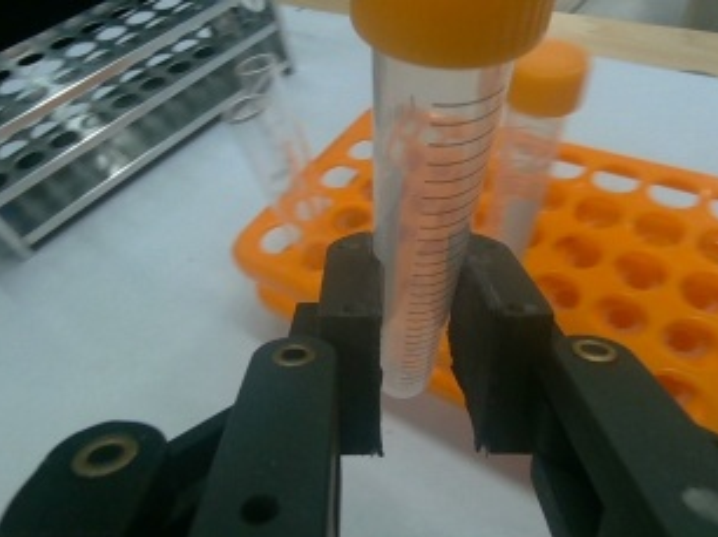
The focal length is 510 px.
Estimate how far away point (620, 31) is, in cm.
41.9
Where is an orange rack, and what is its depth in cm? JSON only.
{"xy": [707, 268], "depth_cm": 17.6}
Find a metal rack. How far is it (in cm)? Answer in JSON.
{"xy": [34, 132], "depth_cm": 30.1}
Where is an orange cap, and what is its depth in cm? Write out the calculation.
Pixel: (552, 66)
Endpoints: (540, 115), (558, 40)
Size in pixels = √((558 − 540)² + (115 − 40)²) = 77 px
True size ≈ 2.0 cm
Depth = focal length × true size / size in pixels = 510 × 2.0 / 77 = 13.2 cm
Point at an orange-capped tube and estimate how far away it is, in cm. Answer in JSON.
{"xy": [449, 43], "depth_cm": 5.2}
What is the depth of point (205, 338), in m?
0.253
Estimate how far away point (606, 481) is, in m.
0.056
